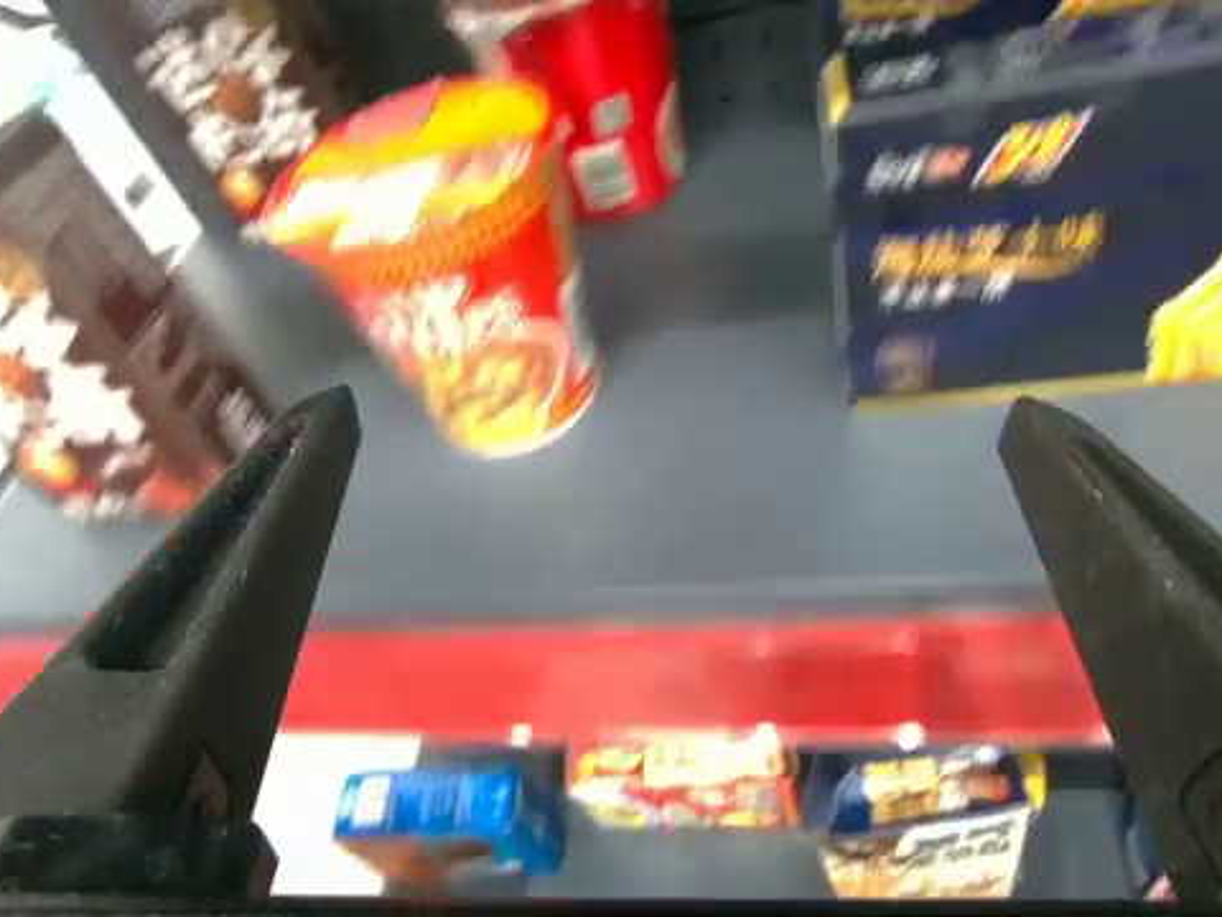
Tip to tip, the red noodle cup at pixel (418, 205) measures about 4.8 inches.
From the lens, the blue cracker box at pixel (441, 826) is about 22.2 inches away.
